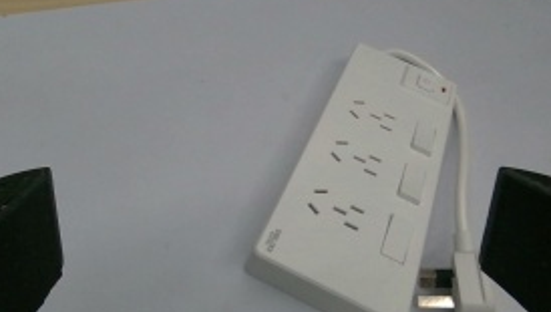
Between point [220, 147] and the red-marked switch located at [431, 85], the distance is 167 millimeters.
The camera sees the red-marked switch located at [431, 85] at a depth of 340 millimeters.
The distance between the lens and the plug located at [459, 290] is 230 millimeters.
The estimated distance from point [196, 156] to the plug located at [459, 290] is 173 millimeters.
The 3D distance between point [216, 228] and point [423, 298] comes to 124 millimeters.
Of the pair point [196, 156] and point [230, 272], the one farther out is point [196, 156].
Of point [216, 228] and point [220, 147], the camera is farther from point [220, 147].
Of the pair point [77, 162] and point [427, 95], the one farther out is point [427, 95].
